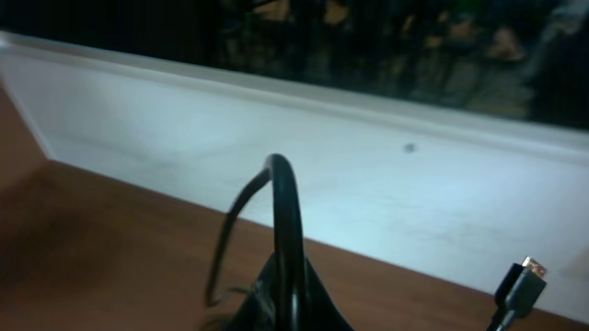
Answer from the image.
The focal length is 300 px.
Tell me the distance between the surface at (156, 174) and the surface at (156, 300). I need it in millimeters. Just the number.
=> 343
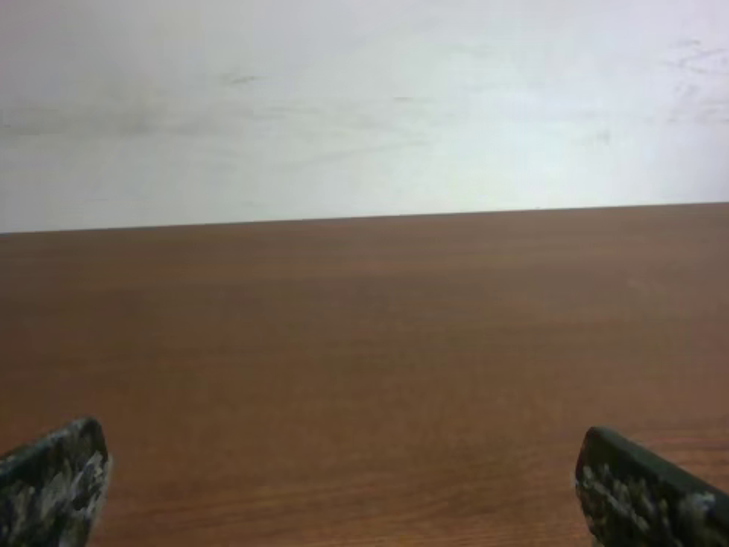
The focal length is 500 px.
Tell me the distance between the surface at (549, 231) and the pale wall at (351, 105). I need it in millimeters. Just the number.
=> 282
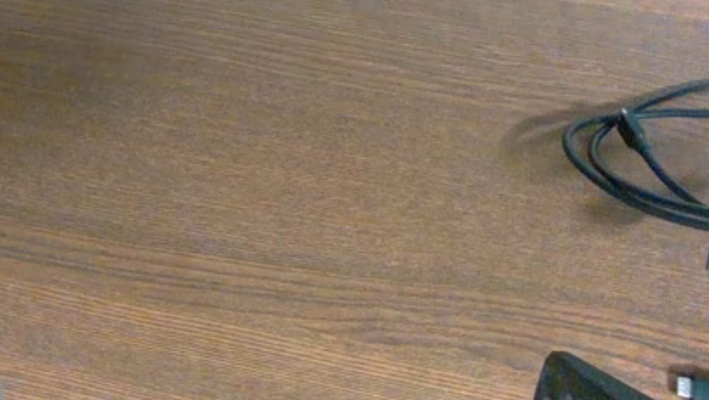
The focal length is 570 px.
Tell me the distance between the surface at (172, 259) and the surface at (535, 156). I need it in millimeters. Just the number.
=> 248
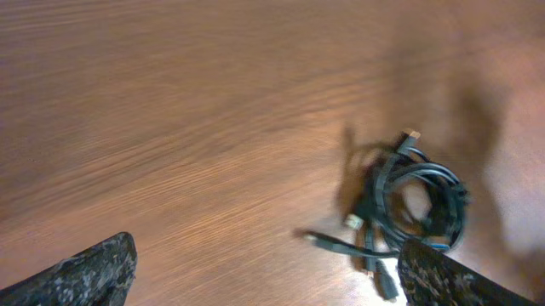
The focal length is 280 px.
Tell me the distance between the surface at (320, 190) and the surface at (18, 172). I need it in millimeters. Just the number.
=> 279
